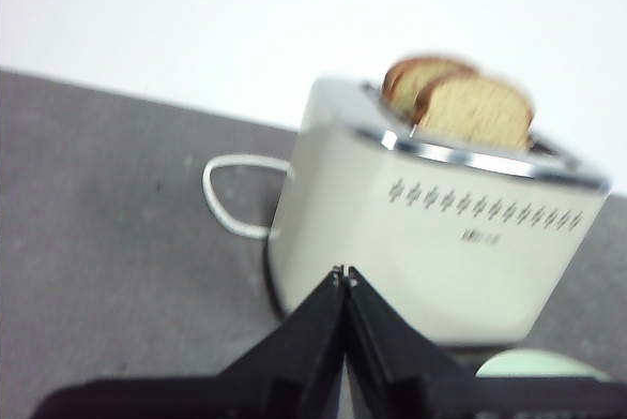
Distance from the claw tips to the bread @ (475, 108) is estimated at 10.8in.
In the photo, the toaster @ (462, 232) is found to the right of the gripper.
Counting only the direction the gripper points, the toaster @ (462, 232) is ahead of the jaw tips by 8.1in.
